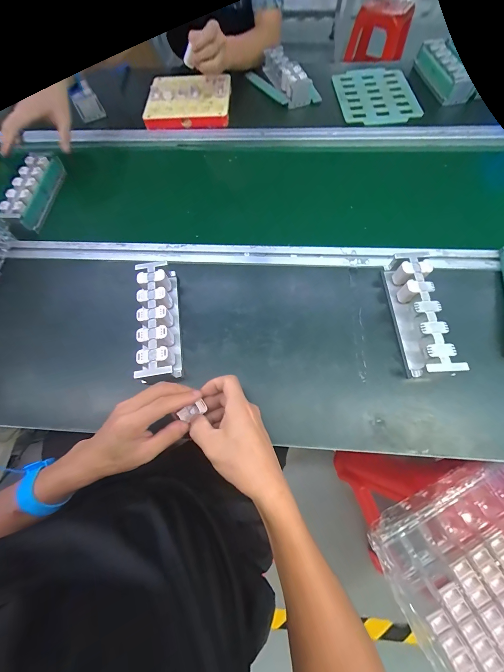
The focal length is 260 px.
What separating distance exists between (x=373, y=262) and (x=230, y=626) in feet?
1.756

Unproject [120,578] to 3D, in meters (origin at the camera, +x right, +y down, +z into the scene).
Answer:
(-0.115, 0.212, 0.224)

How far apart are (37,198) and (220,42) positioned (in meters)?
0.509

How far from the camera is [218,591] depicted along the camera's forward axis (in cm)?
29.9

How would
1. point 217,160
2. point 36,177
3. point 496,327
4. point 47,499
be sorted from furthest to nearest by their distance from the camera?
point 217,160 > point 36,177 > point 496,327 > point 47,499

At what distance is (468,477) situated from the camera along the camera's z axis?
519 millimetres

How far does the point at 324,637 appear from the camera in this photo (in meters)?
0.224

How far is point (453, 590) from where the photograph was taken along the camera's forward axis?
0.457 meters

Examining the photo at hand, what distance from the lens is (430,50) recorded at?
0.631 m

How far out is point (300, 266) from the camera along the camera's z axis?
1.500ft

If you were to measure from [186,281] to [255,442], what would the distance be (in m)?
0.309

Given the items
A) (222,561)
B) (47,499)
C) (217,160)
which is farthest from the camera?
(217,160)

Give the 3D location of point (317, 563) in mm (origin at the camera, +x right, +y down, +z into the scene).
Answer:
(62, 216, 243)

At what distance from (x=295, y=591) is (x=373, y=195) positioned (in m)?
0.782

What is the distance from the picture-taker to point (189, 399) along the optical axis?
297mm

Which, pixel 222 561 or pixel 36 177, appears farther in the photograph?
pixel 36 177

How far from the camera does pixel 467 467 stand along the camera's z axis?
53.4 cm

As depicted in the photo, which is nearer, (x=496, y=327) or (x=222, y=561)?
(x=222, y=561)

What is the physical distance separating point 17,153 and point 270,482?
86.6cm

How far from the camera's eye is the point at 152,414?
285 millimetres

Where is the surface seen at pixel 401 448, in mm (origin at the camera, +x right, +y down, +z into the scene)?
(199, 150, 343)

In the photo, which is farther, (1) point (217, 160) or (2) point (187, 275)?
(1) point (217, 160)

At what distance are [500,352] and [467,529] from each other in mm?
373
